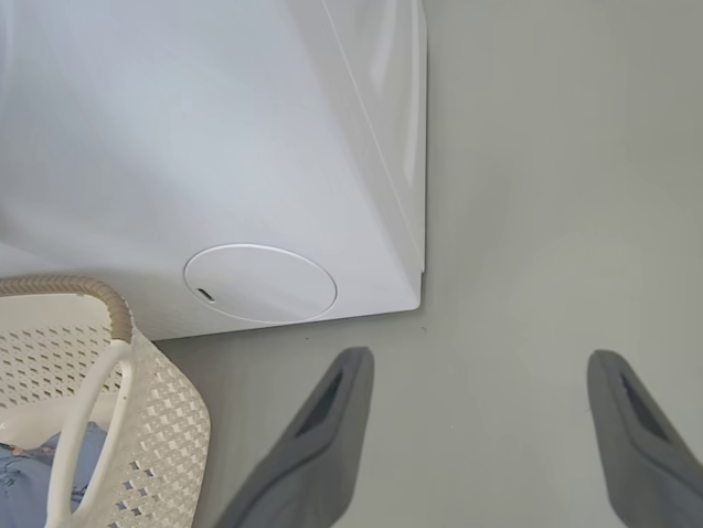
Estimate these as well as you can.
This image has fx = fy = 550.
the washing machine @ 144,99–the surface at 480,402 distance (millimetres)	280
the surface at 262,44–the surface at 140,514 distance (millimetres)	283
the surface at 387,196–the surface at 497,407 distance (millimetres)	168
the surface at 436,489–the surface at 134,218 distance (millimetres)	258
